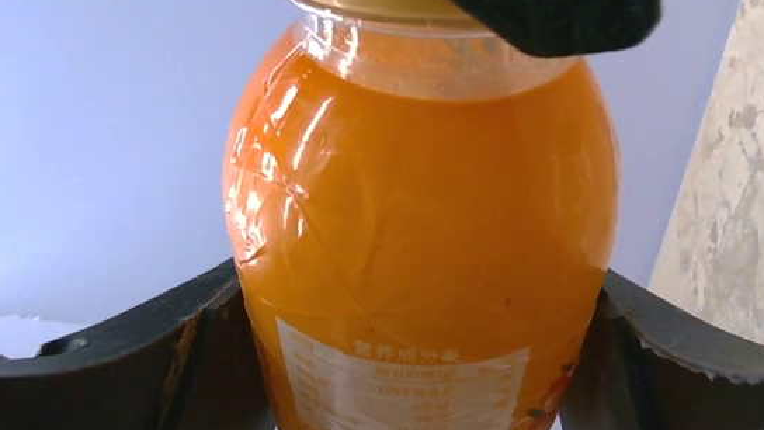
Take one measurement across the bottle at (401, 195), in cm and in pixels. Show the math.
Physical span ≈ 5.6 cm
Edges: (225, 167), (613, 229)
Apparent span = sqrt((613 - 225)^2 + (229 - 167)^2) = 393 px
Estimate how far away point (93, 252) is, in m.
0.750
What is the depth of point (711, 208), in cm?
58.4
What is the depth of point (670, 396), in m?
0.061
